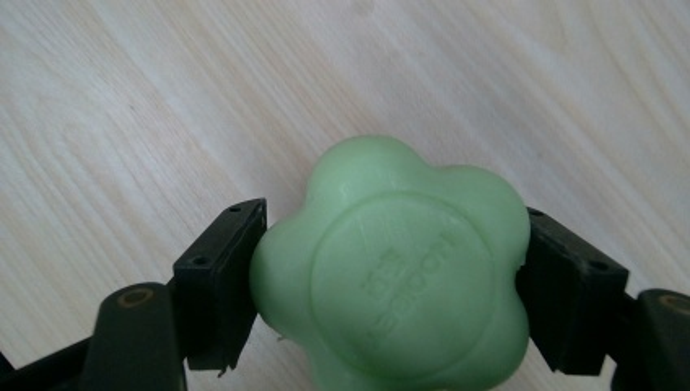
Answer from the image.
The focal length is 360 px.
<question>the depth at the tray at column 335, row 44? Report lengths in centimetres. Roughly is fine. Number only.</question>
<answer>not visible</answer>
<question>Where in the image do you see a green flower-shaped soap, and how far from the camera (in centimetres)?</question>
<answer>column 399, row 269, 7 centimetres</answer>
